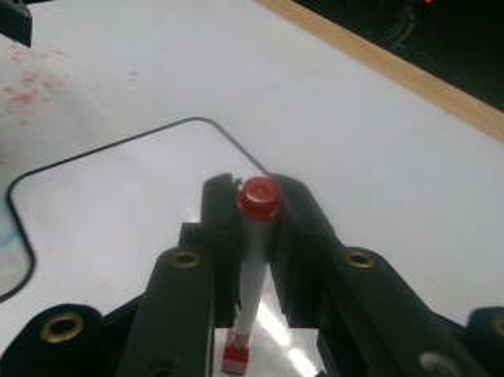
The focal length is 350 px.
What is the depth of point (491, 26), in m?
1.409
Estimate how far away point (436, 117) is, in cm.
33.5
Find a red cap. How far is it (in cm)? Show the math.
Pixel: (259, 202)
Edges: (259, 177), (259, 220)
Size in the image = 220 - 177 = 43 px
Actual size ≈ 1.1 cm
Depth = focal length · actual size / size in the image = 350 · 1.1 / 43 = 9.0 cm
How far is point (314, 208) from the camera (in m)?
0.085
